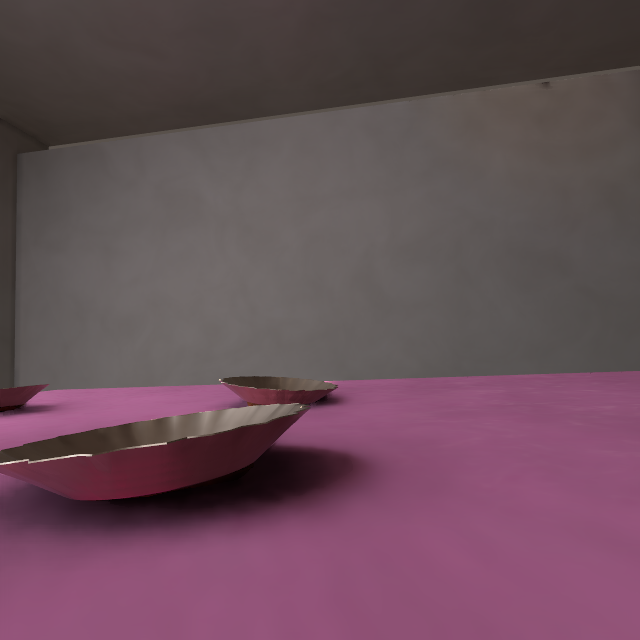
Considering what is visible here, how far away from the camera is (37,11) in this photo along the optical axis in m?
2.20

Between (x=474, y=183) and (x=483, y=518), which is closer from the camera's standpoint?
(x=483, y=518)

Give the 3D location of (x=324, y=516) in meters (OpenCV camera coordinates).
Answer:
(0.002, 0.090, 0.199)

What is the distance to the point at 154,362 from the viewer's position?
293.8 centimetres

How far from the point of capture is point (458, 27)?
2.43 m

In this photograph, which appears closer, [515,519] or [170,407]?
[515,519]

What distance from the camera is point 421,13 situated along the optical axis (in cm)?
231.7

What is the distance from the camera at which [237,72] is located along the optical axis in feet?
8.96

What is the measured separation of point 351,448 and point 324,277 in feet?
8.11

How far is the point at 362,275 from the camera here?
2.74 meters

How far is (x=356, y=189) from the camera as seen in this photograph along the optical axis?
2.79 meters

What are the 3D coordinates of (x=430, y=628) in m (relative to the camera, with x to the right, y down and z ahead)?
(0.029, 0.082, 0.116)

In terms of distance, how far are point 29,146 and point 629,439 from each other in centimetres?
416.8

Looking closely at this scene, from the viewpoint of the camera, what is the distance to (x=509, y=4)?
2281 mm

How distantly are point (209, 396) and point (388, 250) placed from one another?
2.05m

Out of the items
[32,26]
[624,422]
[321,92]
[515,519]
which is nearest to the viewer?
[515,519]

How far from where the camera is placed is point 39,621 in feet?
0.41

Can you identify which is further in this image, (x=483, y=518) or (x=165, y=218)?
(x=165, y=218)

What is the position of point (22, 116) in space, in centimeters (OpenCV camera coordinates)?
(-212.8, -145.5, 311.1)

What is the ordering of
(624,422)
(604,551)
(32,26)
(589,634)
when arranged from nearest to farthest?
(589,634)
(604,551)
(624,422)
(32,26)

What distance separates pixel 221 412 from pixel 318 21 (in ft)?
8.52

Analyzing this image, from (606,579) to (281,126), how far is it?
3109 millimetres

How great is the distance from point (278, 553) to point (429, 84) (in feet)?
10.93
